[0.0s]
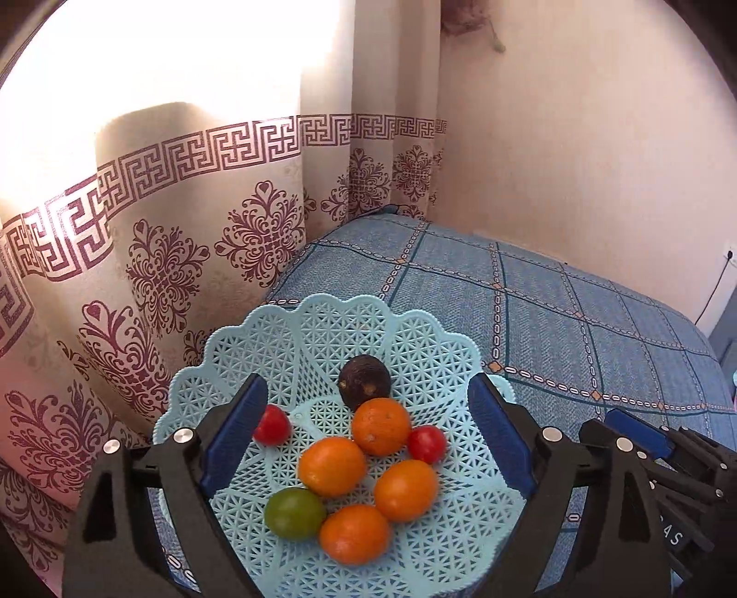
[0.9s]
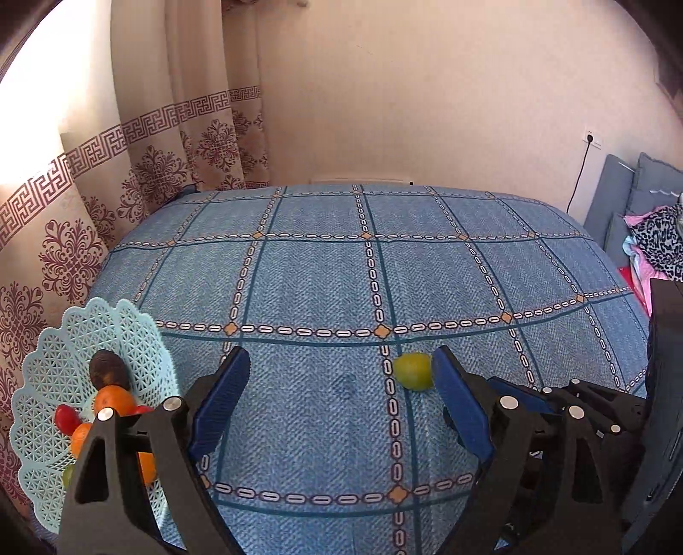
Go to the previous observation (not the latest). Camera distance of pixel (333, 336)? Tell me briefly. About 22.4 cm.
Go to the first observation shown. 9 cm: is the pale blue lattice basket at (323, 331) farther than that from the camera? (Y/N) Y.
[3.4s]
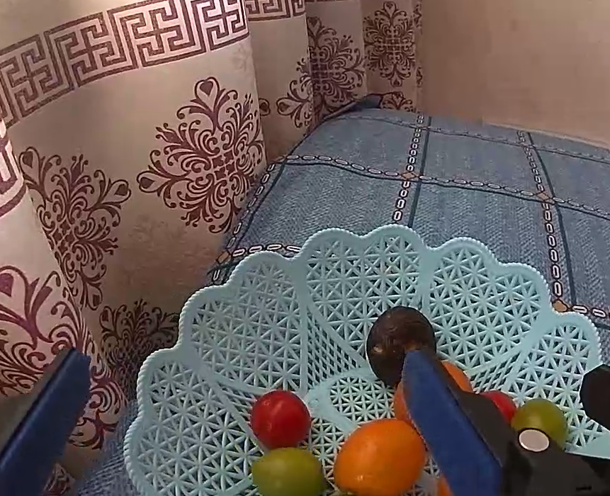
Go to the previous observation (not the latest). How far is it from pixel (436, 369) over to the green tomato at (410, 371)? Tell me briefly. ~6.4 cm
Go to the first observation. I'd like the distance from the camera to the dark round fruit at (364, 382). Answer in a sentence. The camera is 19.2 cm from the dark round fruit at (364, 382).
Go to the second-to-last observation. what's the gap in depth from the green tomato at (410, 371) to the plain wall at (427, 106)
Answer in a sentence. The plain wall at (427, 106) is farther by 62.5 cm.
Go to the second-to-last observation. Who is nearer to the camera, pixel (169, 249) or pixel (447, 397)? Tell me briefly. Pixel (447, 397), it seems.
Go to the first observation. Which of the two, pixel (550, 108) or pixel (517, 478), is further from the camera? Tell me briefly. pixel (550, 108)
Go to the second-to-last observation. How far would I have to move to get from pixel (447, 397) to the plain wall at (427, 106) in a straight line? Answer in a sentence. I get 103.1 cm.
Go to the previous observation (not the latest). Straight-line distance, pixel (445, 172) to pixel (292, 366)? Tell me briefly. Roughly 104.4 cm in a straight line.
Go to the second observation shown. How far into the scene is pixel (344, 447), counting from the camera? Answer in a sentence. I'd estimate 14.9 cm.
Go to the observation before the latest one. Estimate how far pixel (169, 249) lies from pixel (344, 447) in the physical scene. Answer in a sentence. It comes to 30.3 cm.
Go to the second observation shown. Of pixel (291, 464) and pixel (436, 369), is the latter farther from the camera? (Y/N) N.
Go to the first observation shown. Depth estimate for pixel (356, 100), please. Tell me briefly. Around 41.8 cm.
